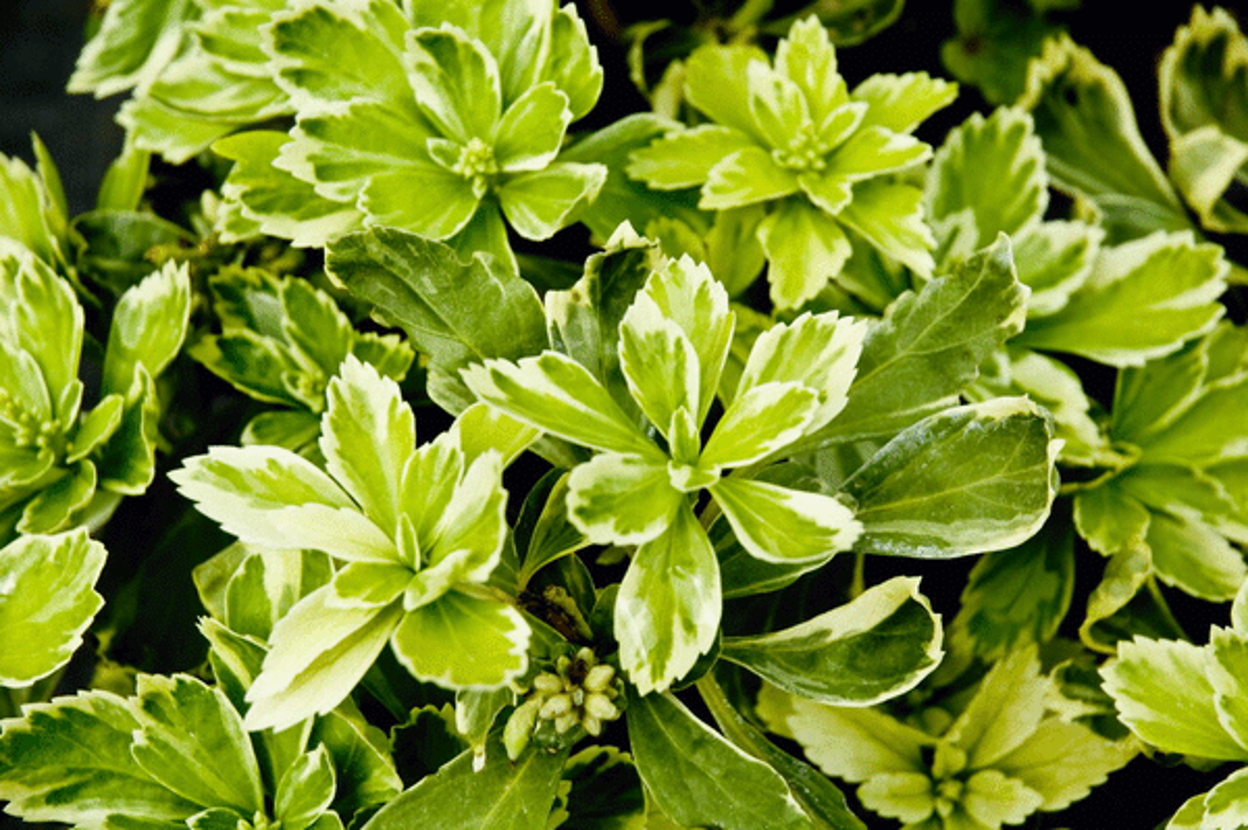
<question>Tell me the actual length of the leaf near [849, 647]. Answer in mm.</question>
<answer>Probably 48 mm.</answer>
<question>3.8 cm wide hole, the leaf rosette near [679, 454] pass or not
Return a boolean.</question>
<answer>false</answer>
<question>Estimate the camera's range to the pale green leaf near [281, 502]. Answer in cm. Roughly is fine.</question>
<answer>Looks like 34 cm.</answer>
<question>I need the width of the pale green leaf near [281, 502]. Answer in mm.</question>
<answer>Somewhere near 20 mm.</answer>
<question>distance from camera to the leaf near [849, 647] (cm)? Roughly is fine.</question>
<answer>Somewhere near 36 cm.</answer>
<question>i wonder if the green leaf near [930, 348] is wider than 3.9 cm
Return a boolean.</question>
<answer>false</answer>
